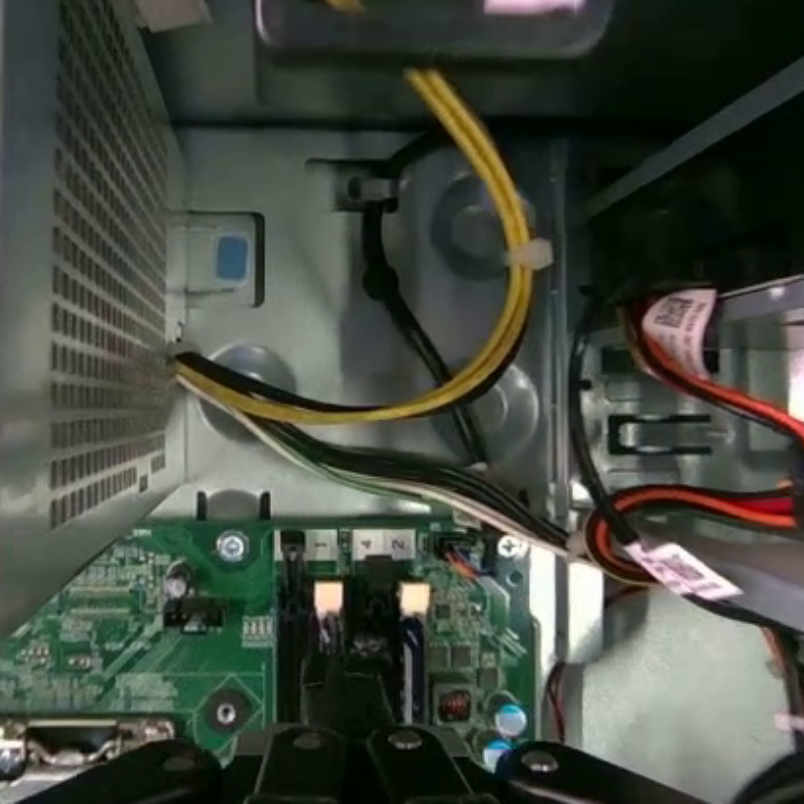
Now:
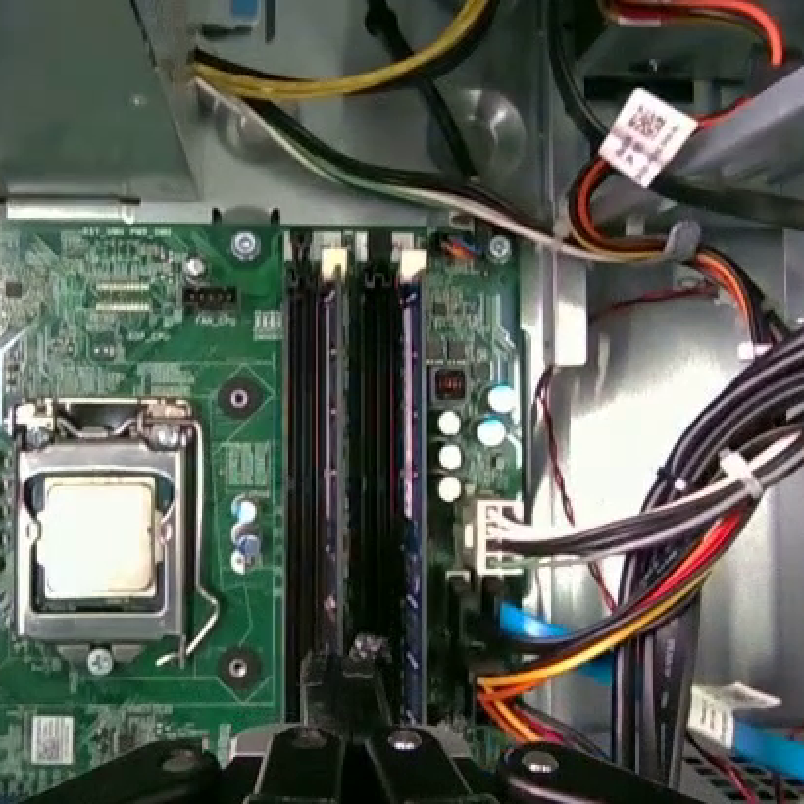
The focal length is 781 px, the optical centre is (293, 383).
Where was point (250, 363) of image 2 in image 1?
[238, 674]
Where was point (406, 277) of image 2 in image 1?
[408, 612]
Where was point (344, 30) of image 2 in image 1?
[340, 287]
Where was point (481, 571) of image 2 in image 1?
out of view
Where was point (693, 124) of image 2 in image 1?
[736, 589]
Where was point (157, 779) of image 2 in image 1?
on the gripper
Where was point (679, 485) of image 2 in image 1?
out of view
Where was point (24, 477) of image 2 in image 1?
out of view
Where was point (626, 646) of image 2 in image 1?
out of view
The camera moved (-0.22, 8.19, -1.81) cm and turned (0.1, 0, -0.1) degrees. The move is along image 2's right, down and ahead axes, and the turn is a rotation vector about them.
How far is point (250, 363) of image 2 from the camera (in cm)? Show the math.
In image 1: (238, 674)
Lens distortion: small
With the camera's turn undone = (238, 674) rotated by (-0.1, 0, 0.1) degrees = (237, 675)
Shift in y = 675 - 363 = 312 px
Pixels from centre = 675 - 383 = 292 px
Depth = (focal length * move down - pixels from centre * move ahead) / shift = (781 * 8.19 - 292 * (-1.81)) / 312 = (6396.39 - (-528.52)) / 312 = 6924.91 / 312 = 22.2 cm
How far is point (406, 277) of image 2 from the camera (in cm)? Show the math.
In image 1: (408, 612)
Lens distortion: small
With the camera's turn undone = (408, 612) rotated by (-0.1, 0, 0.1) degrees = (408, 614)
Shift in y = 614 - 277 = 337 px
Pixels from centre = 614 - 383 = 231 px
Depth = (focal length * move down - pixels from centre * move ahead) / shift = (781 * 8.19 - 231 * (-1.81)) / 337 = (6396.39 - (-418.11)) / 337 = 6814.5 / 337 = 20.2 cm
